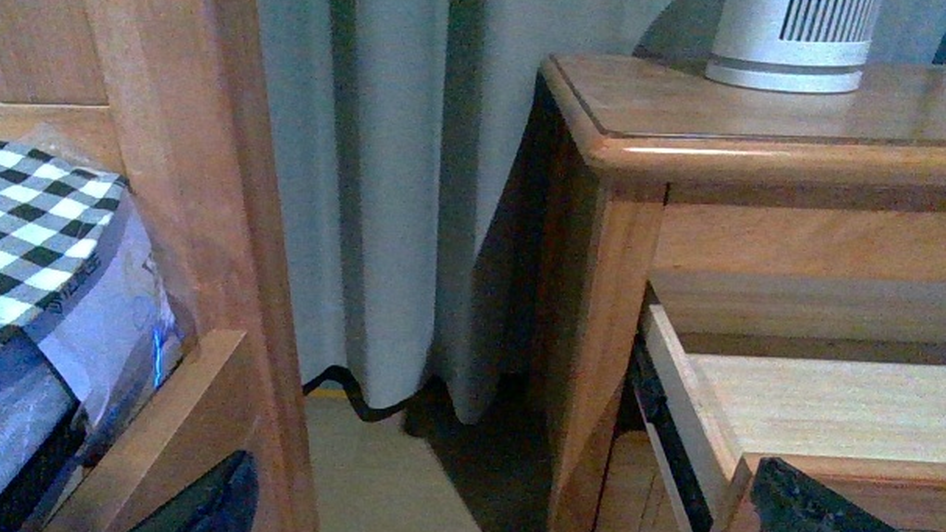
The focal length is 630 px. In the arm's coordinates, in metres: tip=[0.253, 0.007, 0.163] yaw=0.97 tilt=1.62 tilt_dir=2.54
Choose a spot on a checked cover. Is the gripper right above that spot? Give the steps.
Checked cover: at (28, 214)
Going straight down, the gripper lands: below the picture
Error right in the picture: about -0.190 m
Error up in the picture: about 0.187 m
Picture right, in the arm's axes = (cos(yaw), sin(yaw)) = (cos(0.97), sin(0.97)) = (0.565, 0.825)
Picture up, in the arm's axes = (-sin(yaw), cos(yaw)) = (-0.825, 0.565)
Move = error right * picture right + error up * picture up = -0.190 * (0.565, 0.825) + 0.187 * (-0.825, 0.565) = (-0.262, -0.051) m
New position = tip + move = (0.253, 0.007) + (-0.262, -0.051) = (-0.009, -0.044) m
Length of the move = sqrt((-0.262)^2 + (-0.051)^2) = 0.267 m
Lined up (within 0.02 m)? 0.267 >= 0.02, so no
